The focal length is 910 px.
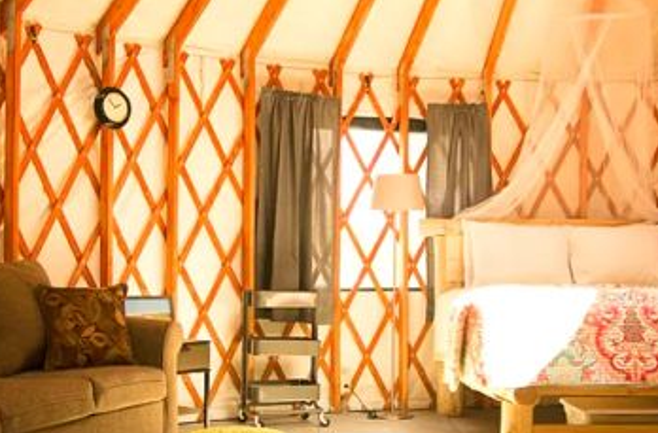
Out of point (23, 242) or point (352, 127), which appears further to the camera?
point (352, 127)

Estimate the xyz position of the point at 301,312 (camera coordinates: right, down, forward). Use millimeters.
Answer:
(-150, 527, 4931)

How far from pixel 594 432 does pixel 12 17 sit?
310 cm

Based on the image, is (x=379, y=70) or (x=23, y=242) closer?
(x=23, y=242)

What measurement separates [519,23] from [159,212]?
231cm

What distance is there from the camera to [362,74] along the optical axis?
531 cm

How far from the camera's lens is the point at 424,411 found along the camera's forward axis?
16.8 feet

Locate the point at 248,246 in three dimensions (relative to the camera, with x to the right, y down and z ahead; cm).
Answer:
(-44, 17, 494)

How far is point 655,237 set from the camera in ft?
16.3

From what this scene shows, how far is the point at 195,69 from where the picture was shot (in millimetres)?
4933

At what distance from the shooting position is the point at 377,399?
5.19m

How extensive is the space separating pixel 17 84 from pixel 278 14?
1.41 meters

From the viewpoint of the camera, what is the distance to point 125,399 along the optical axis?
3142mm

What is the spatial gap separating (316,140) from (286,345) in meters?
1.20

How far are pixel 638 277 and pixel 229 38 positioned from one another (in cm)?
250

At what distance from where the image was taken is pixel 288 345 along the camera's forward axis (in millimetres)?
4561

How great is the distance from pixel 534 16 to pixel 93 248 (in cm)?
277

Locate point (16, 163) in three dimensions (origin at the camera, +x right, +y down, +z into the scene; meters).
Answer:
(-1.44, -0.24, 4.20)

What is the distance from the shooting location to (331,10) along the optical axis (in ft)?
16.3

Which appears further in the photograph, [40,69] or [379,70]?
[379,70]

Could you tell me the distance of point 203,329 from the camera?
4837mm
